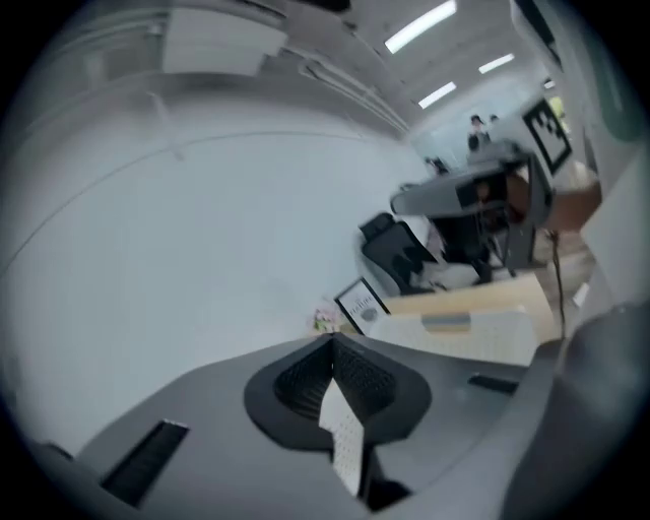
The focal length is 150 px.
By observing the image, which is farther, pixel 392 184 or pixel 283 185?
pixel 392 184

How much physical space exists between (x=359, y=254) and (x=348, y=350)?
1.189 m

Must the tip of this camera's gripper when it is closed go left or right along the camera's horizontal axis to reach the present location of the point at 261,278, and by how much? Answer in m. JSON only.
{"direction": "left", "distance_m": 0.345}

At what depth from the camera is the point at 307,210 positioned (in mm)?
1061

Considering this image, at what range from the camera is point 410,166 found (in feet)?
6.431

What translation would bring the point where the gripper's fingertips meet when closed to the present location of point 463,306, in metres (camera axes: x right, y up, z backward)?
(0.404, -0.085, -0.249)

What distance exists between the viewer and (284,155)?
107.7 centimetres

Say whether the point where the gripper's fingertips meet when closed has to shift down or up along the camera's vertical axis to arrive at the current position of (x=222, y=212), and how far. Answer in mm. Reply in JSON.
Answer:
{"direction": "up", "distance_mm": 309}

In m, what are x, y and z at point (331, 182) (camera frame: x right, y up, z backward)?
(0.047, 0.693, -1.269)

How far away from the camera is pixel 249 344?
2.065 feet

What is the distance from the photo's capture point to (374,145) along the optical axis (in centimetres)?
173.6

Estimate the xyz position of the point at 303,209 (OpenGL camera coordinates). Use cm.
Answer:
(-16.3, 35.9, -104.6)

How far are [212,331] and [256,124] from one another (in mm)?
1529

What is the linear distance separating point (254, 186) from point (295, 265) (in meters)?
0.571

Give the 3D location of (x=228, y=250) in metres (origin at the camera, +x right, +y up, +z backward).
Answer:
(-0.491, 0.050, -0.690)

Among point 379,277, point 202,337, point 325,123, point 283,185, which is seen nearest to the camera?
point 202,337

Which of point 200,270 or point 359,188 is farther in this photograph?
point 359,188

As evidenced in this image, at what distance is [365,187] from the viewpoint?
4.645 ft

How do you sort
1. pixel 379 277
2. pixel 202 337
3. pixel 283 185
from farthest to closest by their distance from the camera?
1. pixel 379 277
2. pixel 283 185
3. pixel 202 337

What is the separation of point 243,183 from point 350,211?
0.876 meters

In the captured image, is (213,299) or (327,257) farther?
(327,257)

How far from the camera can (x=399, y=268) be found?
3.349ft

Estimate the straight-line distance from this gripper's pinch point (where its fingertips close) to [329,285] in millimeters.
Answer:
905

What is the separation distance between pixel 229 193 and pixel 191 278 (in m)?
0.510

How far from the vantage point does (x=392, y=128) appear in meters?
2.077

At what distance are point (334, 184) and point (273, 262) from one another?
2.976ft

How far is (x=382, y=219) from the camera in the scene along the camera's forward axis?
41.23 inches
